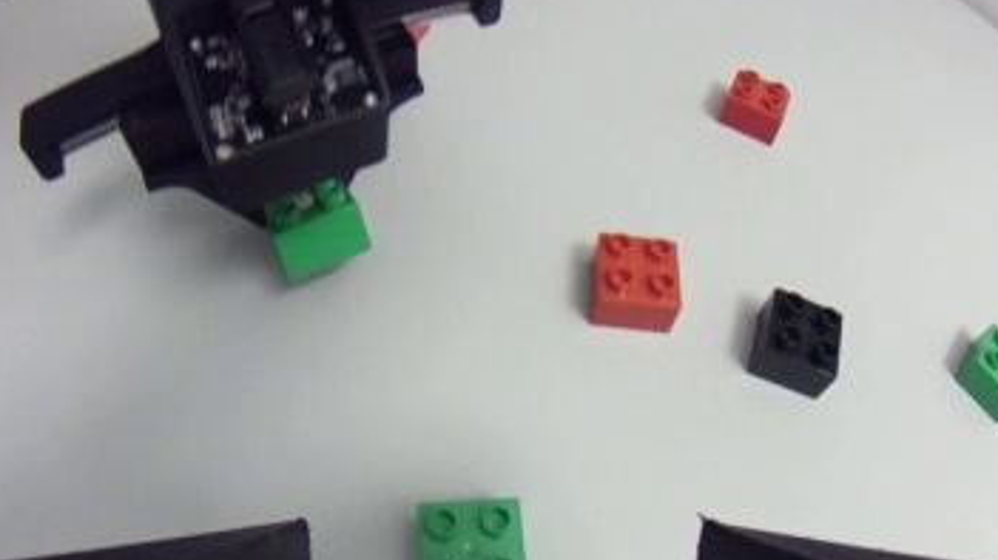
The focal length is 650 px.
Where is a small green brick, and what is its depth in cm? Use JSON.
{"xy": [470, 530], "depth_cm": 18.8}
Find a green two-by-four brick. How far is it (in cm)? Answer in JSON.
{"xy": [314, 217], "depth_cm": 20.6}
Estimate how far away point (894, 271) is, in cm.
27.3
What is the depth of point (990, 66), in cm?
40.3
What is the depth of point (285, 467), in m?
0.21
